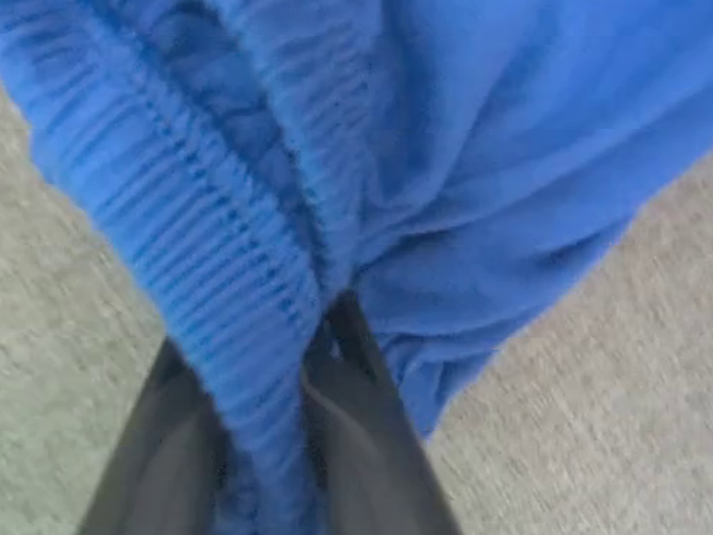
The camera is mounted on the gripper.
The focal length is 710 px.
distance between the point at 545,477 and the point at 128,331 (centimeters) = 9.5
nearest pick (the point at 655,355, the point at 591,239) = point at 591,239
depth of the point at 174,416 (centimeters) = 7.3
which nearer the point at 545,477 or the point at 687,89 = point at 687,89
